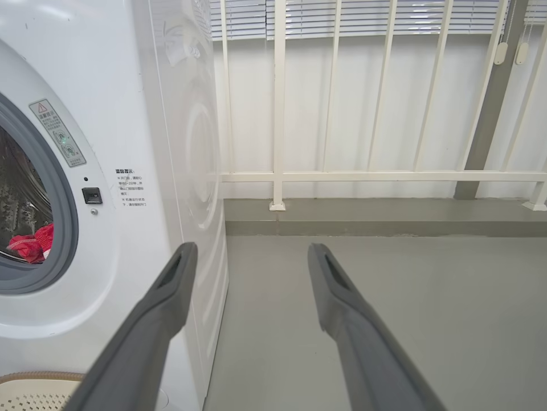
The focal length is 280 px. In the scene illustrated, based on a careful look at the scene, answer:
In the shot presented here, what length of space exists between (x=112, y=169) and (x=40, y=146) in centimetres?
10.1

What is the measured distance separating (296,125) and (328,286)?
129.9cm

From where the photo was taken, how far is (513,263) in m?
1.073

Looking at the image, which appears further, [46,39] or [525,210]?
[525,210]

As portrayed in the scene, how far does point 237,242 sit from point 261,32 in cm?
87.4

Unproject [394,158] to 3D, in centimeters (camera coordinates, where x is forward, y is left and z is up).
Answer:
(136.0, -54.6, 21.0)

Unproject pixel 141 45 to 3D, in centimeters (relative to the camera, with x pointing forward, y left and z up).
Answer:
(27.8, 13.4, 16.1)

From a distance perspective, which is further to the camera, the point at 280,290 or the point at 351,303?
the point at 280,290

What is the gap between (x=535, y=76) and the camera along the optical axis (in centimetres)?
116.5

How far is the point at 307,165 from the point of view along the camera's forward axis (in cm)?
138.3

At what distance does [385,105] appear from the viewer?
4.220 feet

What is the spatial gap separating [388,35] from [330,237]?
2.674ft

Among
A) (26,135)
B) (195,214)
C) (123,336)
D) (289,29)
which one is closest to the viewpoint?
(123,336)

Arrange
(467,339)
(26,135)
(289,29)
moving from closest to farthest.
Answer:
(26,135)
(467,339)
(289,29)

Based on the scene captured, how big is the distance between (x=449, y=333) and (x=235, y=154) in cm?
106.0

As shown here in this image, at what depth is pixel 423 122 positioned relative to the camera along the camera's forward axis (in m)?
1.214

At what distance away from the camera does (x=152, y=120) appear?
307 mm

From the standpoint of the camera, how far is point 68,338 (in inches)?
15.93

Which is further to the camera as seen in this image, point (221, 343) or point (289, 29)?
point (289, 29)

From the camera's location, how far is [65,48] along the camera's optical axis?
26.5 cm

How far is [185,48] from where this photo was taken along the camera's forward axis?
42.5 cm

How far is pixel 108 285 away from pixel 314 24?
122.8 cm

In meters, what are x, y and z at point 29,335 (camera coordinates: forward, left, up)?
(0.406, 0.413, -0.219)
